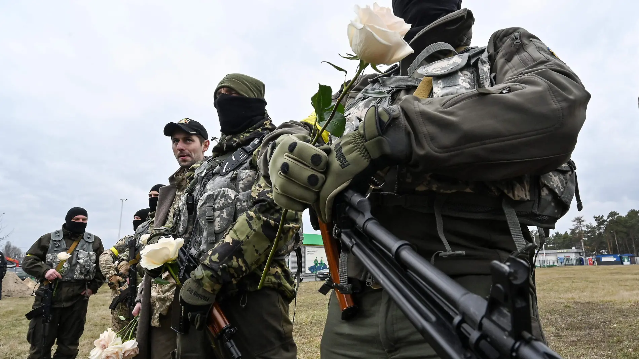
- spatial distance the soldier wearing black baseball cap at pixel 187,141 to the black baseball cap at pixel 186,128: 0.10 metres
